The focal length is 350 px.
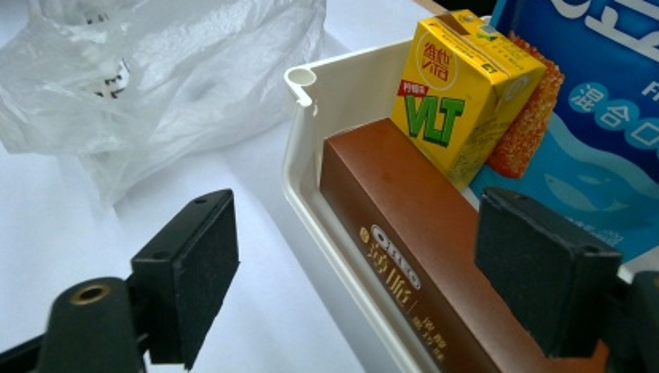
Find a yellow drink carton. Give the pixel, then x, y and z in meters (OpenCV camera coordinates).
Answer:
(451, 96), at (0.070, -0.052, 0.199)

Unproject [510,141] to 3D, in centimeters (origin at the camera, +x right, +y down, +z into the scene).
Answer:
(11.6, -2.9, 22.1)

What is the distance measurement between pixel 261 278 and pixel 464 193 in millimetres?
161

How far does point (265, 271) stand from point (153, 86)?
4.93 inches

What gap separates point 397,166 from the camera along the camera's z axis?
201 mm

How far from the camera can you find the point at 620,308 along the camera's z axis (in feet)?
0.199

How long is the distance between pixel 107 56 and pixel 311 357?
0.652ft

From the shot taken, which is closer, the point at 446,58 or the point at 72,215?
the point at 446,58

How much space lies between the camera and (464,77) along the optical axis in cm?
18.5

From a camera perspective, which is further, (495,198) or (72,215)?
(72,215)

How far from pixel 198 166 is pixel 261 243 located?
82 mm

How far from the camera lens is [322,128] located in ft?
0.827

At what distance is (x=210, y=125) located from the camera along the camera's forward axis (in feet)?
0.751

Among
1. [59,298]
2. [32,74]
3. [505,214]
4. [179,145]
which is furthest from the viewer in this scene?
[179,145]

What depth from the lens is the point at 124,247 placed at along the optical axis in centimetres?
21.5

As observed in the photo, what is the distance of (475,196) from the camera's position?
263 millimetres

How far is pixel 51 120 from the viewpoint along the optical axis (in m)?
0.159

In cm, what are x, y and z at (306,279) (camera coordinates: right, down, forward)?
(-1.4, 5.8, 21.4)

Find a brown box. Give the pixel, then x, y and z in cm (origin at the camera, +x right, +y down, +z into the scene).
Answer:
(403,257), at (3.8, 3.6, 17.5)
